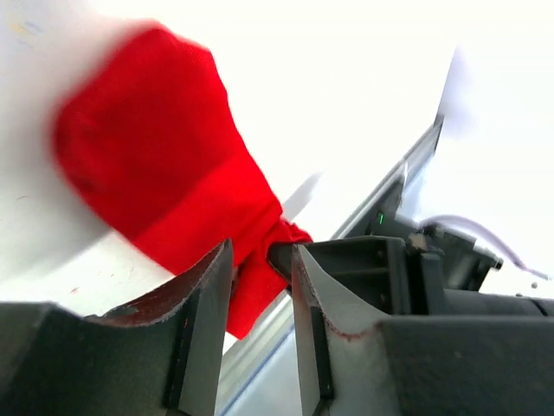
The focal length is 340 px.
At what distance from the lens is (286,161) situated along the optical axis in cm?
25.2

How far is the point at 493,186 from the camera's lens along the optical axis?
61.8 centimetres

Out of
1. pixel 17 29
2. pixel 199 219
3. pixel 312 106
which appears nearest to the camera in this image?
pixel 17 29

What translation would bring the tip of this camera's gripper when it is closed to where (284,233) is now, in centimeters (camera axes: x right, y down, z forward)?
(1.2, -0.2, 8.3)

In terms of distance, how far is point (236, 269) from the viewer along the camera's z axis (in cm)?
22.1

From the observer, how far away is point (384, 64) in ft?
1.065

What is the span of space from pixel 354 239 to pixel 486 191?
1.778 ft

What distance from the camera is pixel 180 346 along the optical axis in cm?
7.2

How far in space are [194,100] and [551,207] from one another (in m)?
0.660

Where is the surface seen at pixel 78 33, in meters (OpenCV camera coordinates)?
(-0.067, -0.060, 0.114)

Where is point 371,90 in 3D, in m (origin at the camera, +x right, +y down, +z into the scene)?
(0.092, -0.115, 0.324)

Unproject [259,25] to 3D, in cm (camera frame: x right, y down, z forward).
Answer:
(-0.9, -9.8, 17.9)

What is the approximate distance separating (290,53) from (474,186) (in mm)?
575

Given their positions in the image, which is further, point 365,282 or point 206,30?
point 365,282

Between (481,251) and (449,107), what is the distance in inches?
12.55

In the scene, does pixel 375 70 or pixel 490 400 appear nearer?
pixel 490 400

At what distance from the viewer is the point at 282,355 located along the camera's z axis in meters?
0.396

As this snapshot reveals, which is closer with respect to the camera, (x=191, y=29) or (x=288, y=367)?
(x=191, y=29)

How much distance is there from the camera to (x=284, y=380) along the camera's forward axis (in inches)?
17.33

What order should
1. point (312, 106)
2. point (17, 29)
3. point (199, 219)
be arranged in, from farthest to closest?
1. point (312, 106)
2. point (199, 219)
3. point (17, 29)

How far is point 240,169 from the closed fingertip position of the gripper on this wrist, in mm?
65

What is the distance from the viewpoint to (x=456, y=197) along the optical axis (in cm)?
67.8

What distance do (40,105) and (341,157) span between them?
25.7cm

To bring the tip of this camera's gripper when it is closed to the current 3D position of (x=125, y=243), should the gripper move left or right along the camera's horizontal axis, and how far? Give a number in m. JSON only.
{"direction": "left", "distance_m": 0.067}

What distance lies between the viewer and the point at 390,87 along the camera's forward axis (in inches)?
14.12

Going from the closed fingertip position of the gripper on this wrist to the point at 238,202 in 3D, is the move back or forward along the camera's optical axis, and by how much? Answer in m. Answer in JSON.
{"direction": "forward", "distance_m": 0.053}
